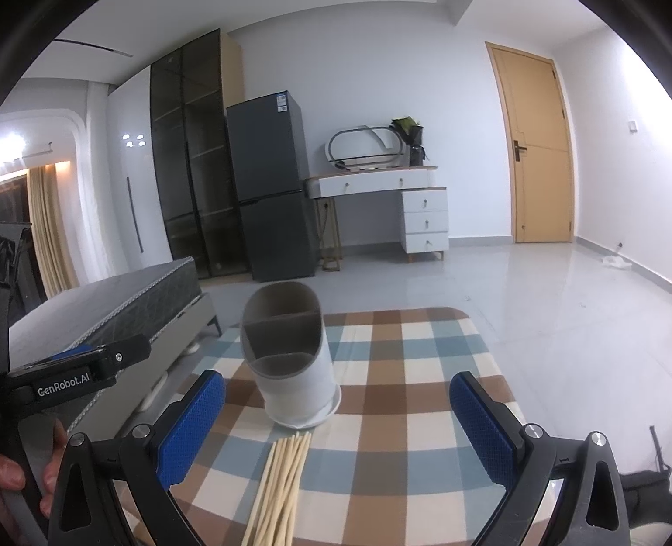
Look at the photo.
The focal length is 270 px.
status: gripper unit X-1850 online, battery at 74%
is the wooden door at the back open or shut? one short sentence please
the wooden door is shut.
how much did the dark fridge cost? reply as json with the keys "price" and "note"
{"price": null, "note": "can't tell the price from a photo"}
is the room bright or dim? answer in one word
bright
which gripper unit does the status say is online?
unit X-1850
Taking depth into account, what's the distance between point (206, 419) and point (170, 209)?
Roughly 2385mm.
